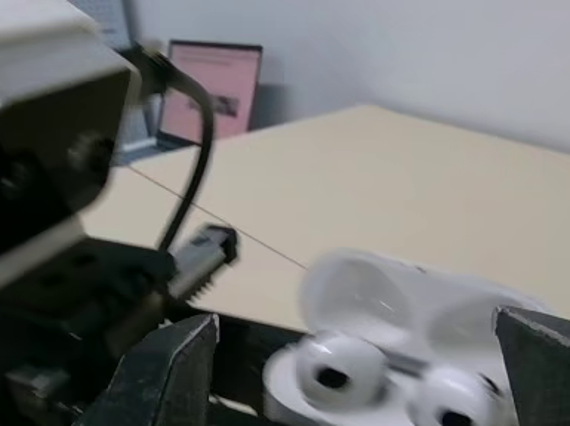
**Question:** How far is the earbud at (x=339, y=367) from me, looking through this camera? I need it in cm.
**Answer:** The camera is 11.4 cm from the earbud at (x=339, y=367).

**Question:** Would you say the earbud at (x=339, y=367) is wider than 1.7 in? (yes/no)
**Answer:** No.

